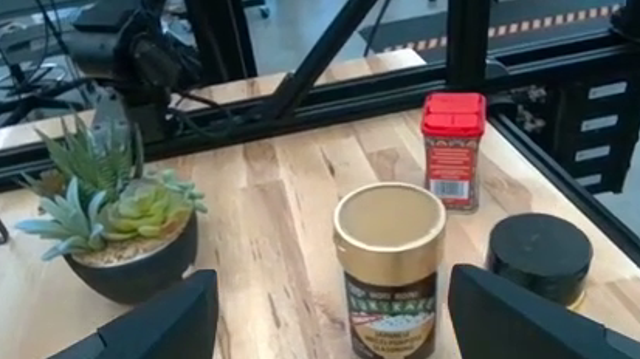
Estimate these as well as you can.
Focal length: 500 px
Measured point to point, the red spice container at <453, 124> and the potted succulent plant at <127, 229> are 0.25 m apart.
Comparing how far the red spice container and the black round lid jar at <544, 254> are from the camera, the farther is the red spice container.
